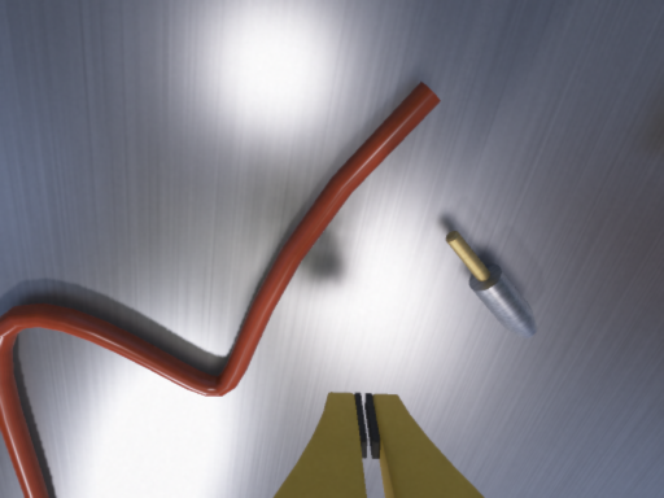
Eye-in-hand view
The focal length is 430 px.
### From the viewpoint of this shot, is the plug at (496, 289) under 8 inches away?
yes

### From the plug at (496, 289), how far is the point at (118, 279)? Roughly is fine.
4 inches

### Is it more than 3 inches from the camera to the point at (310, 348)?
yes

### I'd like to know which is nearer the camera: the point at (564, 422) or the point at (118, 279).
the point at (118, 279)

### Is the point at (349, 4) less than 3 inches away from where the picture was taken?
no

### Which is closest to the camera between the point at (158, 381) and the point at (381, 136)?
the point at (381, 136)

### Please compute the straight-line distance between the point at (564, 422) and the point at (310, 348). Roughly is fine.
4 inches

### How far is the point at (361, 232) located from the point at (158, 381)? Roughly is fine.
3 inches

